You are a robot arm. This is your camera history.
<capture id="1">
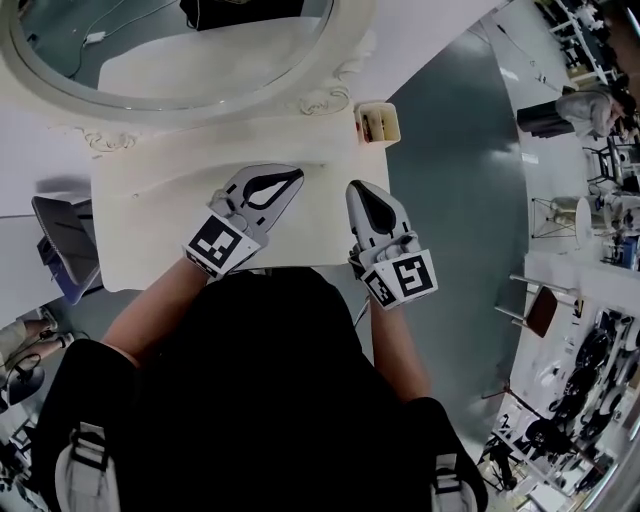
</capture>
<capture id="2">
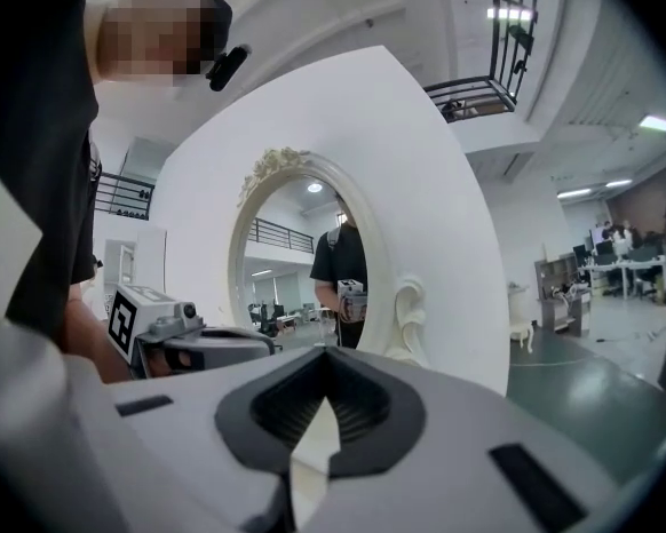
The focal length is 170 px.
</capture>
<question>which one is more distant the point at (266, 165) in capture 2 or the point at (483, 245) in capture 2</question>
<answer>The point at (266, 165) in capture 2.</answer>
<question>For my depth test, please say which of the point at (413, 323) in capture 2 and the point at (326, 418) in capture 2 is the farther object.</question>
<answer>The point at (326, 418) in capture 2.</answer>
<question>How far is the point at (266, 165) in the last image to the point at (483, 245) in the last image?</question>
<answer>22.2 inches.</answer>
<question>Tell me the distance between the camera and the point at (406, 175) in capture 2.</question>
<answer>12.1 inches.</answer>
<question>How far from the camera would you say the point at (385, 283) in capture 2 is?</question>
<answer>11.5 inches.</answer>
